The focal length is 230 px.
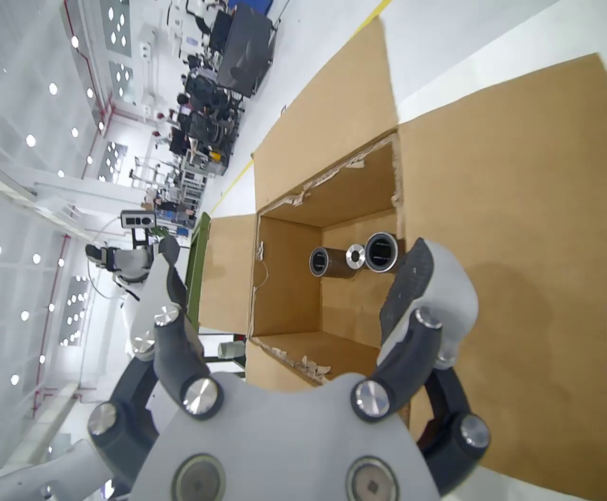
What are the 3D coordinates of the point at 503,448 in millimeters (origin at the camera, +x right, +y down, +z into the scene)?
(106, 105, 96)

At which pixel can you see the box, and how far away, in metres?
(497,189), 0.115 metres

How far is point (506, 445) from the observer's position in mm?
95

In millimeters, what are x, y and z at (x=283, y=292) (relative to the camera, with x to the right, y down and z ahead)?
(-20, 100, 430)

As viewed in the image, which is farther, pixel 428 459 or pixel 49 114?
pixel 49 114

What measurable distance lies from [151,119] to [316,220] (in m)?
7.023

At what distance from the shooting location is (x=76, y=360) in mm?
4613

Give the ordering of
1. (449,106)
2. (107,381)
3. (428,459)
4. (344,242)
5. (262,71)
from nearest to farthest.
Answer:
(428,459) < (449,106) < (344,242) < (262,71) < (107,381)

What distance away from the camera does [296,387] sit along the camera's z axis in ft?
0.823

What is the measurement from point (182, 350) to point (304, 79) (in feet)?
9.022

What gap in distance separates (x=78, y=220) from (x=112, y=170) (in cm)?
147.3

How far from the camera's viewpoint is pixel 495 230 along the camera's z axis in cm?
11.4

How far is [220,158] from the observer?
4.328 meters

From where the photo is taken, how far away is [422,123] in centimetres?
15.9

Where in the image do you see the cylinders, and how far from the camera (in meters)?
(380, 251), 0.296 meters

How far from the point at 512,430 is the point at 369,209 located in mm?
306

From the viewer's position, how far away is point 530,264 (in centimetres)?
10.0

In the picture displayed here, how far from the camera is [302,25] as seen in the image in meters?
2.582

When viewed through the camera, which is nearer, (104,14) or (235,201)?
(235,201)
